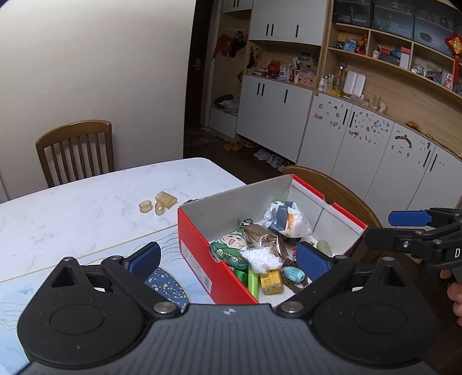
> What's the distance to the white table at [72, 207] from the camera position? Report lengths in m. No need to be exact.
The white table at [72, 207] sits about 0.43 m away.
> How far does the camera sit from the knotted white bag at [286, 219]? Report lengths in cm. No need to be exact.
The depth is 41 cm.
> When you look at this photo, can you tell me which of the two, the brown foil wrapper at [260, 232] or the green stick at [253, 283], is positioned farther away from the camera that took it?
I think the brown foil wrapper.
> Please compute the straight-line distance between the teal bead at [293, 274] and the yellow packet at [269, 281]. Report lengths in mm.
53 mm or so.
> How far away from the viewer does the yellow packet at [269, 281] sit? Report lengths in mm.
Depth: 317 mm.
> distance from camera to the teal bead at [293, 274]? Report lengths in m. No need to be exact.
Roughly 0.34 m.
